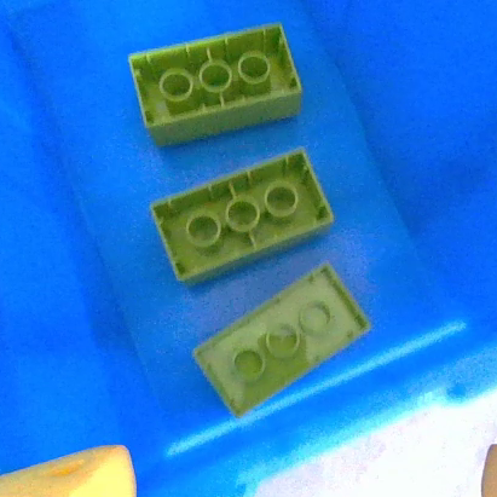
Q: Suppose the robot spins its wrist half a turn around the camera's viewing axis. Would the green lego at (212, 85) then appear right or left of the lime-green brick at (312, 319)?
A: right
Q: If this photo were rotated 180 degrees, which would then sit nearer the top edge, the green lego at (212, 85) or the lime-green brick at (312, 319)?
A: the lime-green brick
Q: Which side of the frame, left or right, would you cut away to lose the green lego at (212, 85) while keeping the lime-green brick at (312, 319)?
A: left
